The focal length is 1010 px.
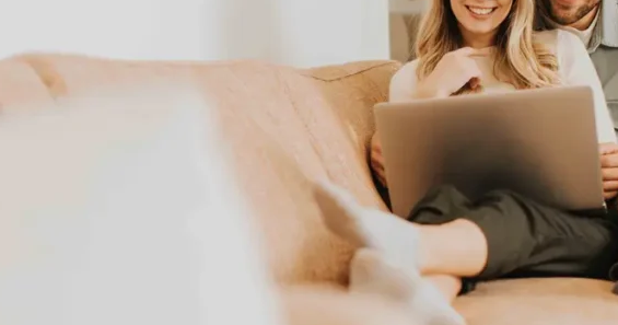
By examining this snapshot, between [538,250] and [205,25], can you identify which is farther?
[205,25]

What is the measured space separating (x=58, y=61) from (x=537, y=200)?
3.04 ft

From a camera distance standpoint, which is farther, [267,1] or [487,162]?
[267,1]

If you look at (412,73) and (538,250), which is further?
(412,73)

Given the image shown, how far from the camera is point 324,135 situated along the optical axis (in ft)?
6.24

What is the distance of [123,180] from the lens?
50cm

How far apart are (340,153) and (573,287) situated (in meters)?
0.50

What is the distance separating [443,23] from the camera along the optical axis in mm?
2332

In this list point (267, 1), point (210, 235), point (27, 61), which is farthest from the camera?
point (267, 1)

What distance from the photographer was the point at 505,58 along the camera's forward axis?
2218mm

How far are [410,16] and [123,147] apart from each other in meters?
4.50

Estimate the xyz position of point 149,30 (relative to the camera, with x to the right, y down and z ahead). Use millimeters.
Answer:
(-318, -263, 2002)

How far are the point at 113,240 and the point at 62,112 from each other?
0.07 metres

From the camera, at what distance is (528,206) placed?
1.76 metres

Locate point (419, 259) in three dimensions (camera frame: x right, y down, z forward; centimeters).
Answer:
(16, 14, 145)

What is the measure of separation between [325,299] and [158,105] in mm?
254

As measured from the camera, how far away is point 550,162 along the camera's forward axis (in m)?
1.79

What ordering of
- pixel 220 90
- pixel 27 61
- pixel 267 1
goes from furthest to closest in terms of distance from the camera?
pixel 267 1 > pixel 220 90 > pixel 27 61

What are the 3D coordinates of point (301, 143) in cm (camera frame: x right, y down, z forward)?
(-1, -3, 176)

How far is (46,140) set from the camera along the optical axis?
1.57 feet

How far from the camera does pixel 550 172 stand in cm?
181

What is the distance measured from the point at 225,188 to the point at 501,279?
133 cm

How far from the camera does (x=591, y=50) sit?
2.38 meters
